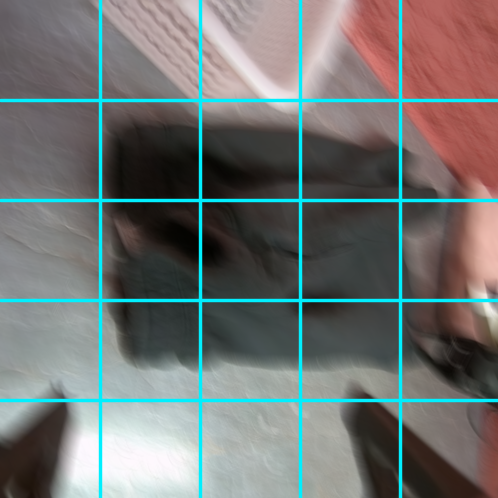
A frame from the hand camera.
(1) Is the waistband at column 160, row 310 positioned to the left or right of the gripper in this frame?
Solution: left
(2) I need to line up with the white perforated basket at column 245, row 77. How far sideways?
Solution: right 24 mm
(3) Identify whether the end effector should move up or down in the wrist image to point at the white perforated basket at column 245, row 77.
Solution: up
